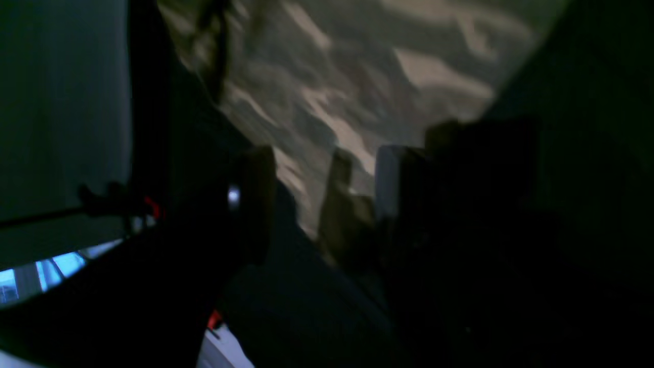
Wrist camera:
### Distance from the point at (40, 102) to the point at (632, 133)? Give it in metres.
~0.686 m

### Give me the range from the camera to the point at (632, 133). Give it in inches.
~3.2 in

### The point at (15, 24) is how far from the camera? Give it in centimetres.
~39.2 cm

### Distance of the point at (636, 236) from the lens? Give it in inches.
~3.4 in

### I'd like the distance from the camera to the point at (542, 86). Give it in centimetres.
~9.5 cm

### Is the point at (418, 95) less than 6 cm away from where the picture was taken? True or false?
False

